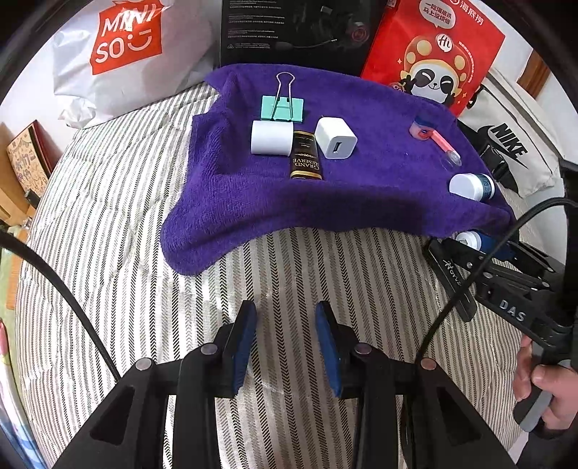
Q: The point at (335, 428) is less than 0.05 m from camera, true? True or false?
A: false
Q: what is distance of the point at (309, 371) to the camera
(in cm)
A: It's 11.5 cm away.
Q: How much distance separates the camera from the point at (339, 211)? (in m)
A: 0.138 m or so.
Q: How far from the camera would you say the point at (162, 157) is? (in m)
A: I'd estimate 0.167 m.
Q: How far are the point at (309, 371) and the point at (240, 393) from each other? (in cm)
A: Roughly 4.2 cm in a straight line.
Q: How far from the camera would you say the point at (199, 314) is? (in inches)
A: It's roughly 4.8 in from the lens.
